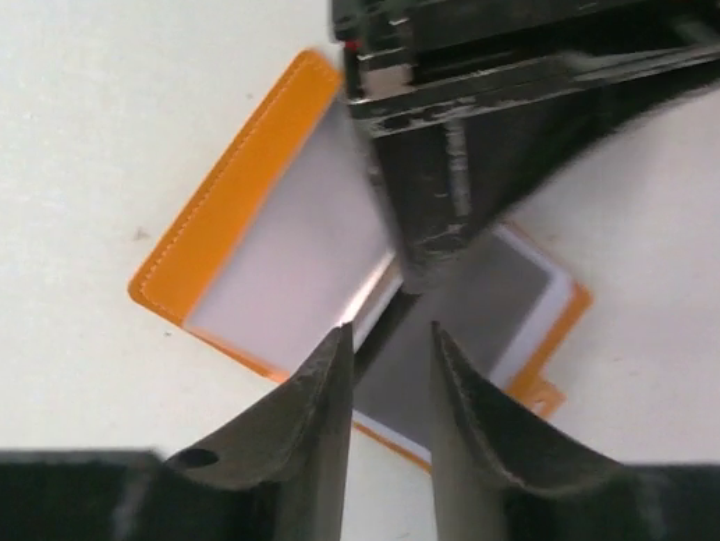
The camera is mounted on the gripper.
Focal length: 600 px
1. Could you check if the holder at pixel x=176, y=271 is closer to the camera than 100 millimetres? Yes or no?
no
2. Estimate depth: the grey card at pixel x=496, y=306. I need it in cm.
About 24.1 centimetres from the camera.
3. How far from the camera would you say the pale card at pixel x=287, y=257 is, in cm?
About 21.8 centimetres.
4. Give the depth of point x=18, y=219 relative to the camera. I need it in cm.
I'd estimate 19.7 centimetres.
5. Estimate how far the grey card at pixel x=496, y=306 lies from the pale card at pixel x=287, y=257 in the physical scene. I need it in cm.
About 8.7 centimetres.
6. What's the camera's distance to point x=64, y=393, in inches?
The depth is 8.4 inches.
